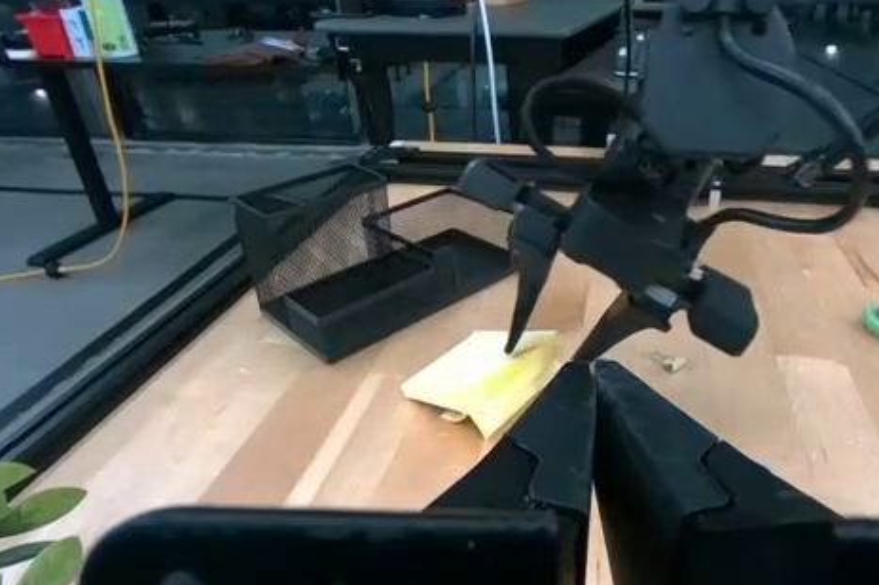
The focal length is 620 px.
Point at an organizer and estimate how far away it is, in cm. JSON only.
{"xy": [362, 264], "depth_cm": 50.6}
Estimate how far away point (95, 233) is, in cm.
258.9
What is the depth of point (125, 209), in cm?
276.0
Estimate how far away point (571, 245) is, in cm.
30.0
